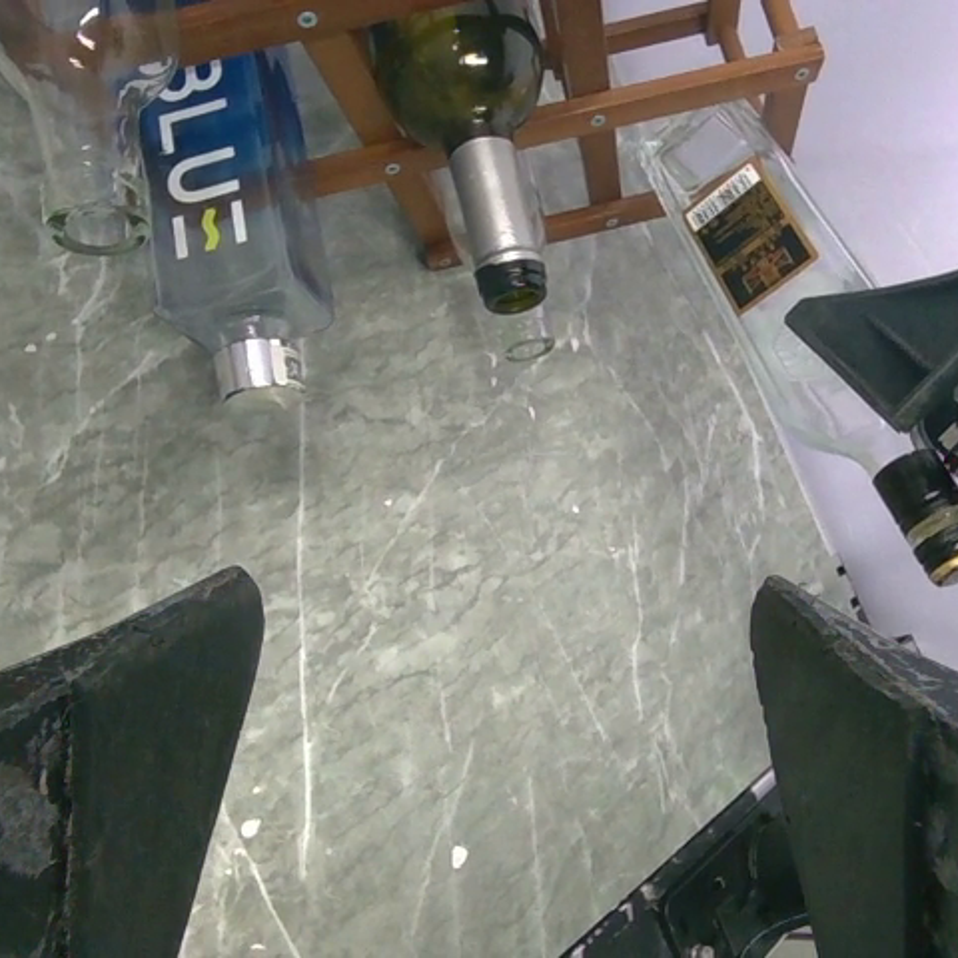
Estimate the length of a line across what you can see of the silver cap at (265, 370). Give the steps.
Physical span ≈ 3.3 cm
Opposite edges: (214, 370), (300, 370)
Span in the image = 300 − 214 = 86 px
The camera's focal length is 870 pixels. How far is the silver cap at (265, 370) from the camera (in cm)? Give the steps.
Distance = focal length × physical span / span in the image = 870 × 3.3 / 86 = 33.4 cm
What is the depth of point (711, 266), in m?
0.418
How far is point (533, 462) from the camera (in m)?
0.537
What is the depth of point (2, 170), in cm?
38.7
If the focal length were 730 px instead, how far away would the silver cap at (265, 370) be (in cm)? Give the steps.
Distance = focal length × physical span / span in the image = 730 × 3.3 / 86 = 28.0 cm
